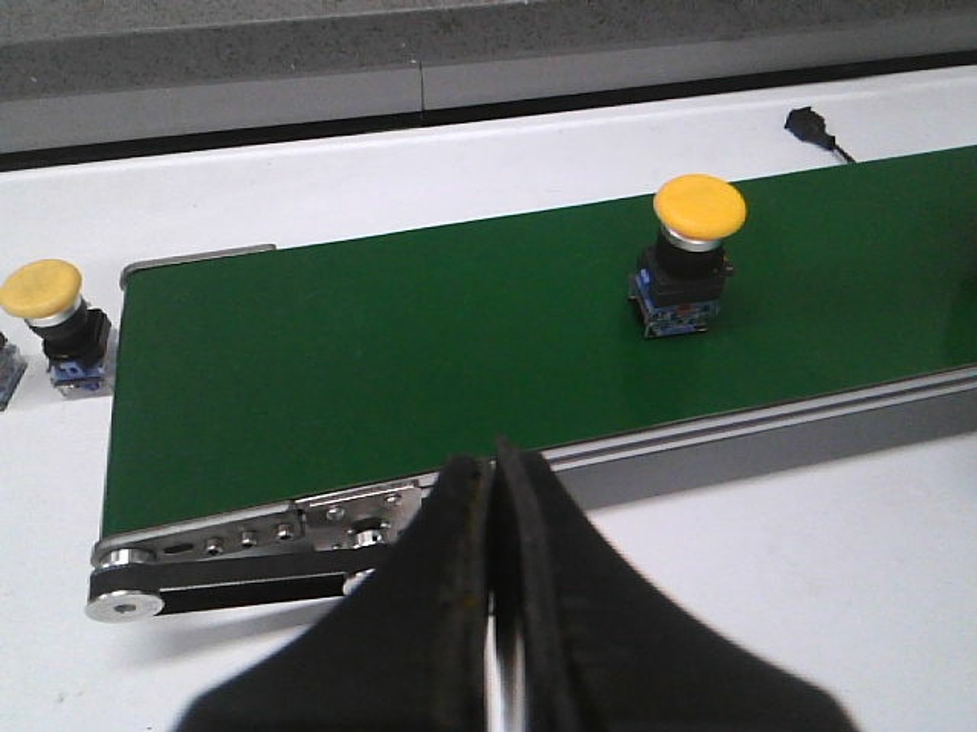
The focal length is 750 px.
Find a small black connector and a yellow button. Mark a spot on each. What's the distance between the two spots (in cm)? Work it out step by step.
Small black connector: at (805, 122), depth ~ 56.6 cm
Yellow button: at (699, 206), depth ~ 31.4 cm
Gap in the image plane ~ 18.2 cm
Depth gap = 56.6 - 31.4 = 25.2 cm
Total distance = sqrt(gap in the image plane**2 + depth gap**2) = sqrt(18.2**2 + 25.2**2) = 31.1 cm
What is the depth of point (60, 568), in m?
0.36
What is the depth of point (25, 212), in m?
0.52
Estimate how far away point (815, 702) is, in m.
0.06
